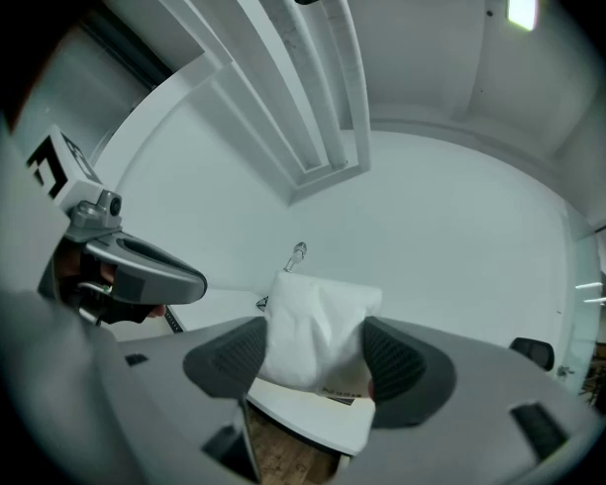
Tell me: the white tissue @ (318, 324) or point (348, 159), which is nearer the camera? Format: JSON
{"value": "white tissue @ (318, 324)"}
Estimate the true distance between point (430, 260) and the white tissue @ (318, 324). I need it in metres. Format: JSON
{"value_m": 0.886}
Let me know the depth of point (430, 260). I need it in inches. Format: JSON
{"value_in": 25.8}
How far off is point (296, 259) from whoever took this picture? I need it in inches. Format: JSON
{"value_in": 24.9}
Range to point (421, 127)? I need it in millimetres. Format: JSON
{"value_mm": 1048}
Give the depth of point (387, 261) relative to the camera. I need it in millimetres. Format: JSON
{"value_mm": 753}
